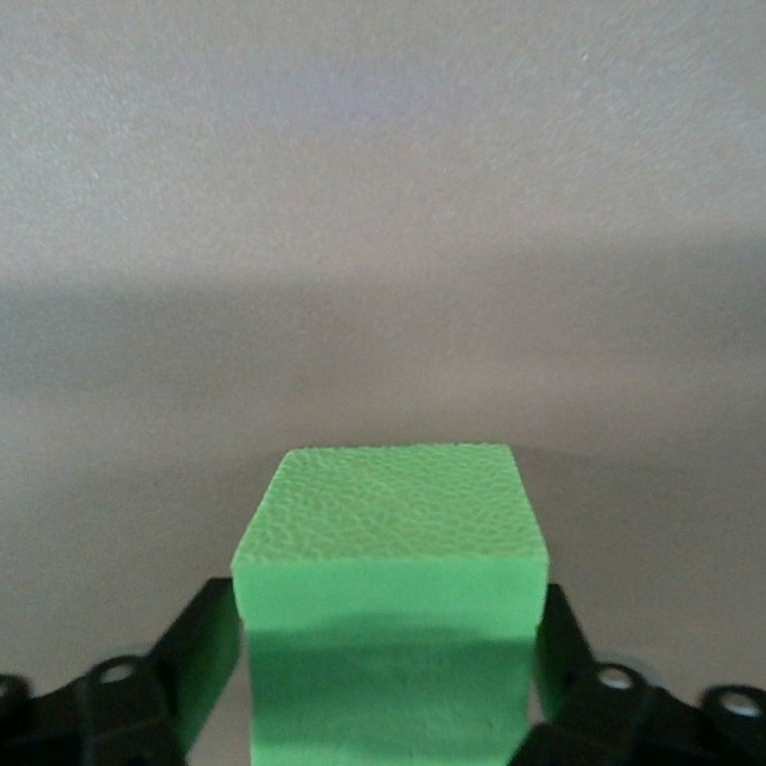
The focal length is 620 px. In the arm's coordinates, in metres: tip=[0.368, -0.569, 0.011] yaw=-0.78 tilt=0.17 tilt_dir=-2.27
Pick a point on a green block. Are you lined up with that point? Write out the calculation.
Green block: at (388, 544)
Where the gripper would land: (384, 623)
Offset right in the image ≈ 0.004 m
Offset up in the image ≈ 0.040 m
Image right, in the arm's axes = (cos(yaw), sin(yaw)) = (cos(-0.78), sin(-0.78)) = (0.711, -0.703)
Image up, in the arm's axes = (-sin(yaw), cos(yaw)) = (0.703, 0.711)
Move = offset right × image right + offset up × image up = 0.004 × (0.711, -0.703) + 0.040 × (0.703, 0.711) = (0.031, 0.026) m
Target = tip + move = (0.368, -0.569) + (0.031, 0.026) = (0.399, -0.543) m
Distance to move = √(0.031² + 0.026²) = 0.040 m
Lined up (within 0.02 m)? 0.040 ≥ 0.02, so no
